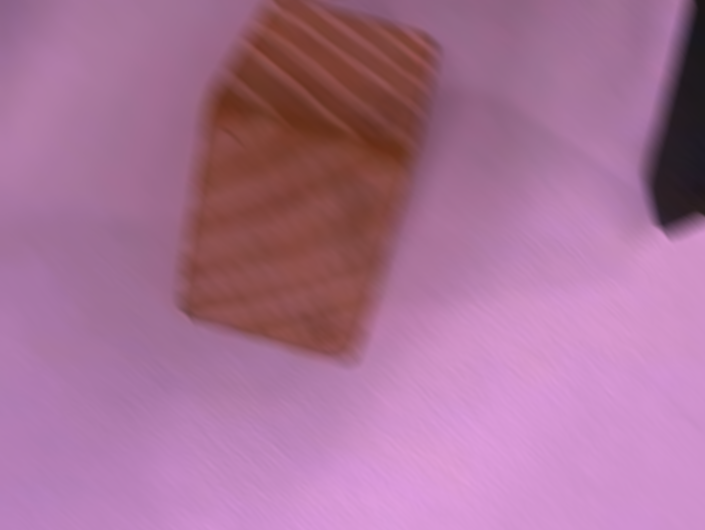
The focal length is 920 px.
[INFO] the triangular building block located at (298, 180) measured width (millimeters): 24
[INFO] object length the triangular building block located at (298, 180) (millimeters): 46
